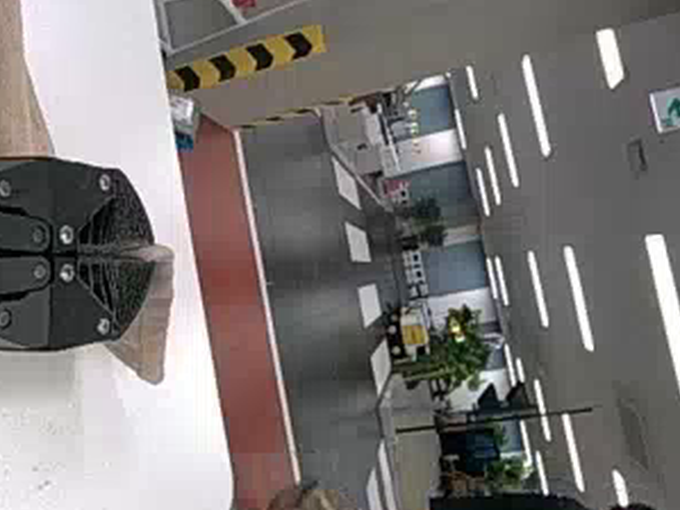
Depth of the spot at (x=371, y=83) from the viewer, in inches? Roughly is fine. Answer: Somewhere near 109 inches.
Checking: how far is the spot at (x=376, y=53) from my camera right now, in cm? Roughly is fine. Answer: Around 243 centimeters.
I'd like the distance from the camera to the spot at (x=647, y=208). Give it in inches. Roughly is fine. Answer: Depth: 148 inches.
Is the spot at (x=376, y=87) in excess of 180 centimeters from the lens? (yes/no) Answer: yes
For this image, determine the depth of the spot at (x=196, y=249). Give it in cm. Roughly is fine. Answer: 236 centimeters or so.
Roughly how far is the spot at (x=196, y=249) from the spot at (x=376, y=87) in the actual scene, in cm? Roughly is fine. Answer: I get 139 centimeters.
